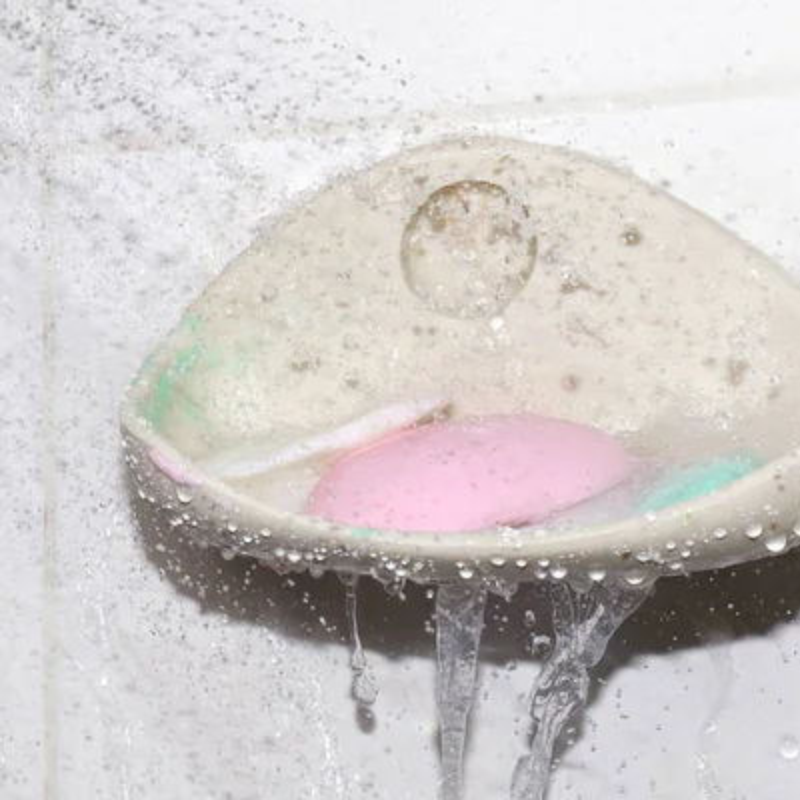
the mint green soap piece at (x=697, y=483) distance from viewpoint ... 55 cm
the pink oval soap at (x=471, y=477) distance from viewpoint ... 56 cm
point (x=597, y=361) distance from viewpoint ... 60 cm
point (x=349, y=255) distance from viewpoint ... 61 cm
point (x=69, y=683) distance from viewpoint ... 68 cm
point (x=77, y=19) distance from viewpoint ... 67 cm
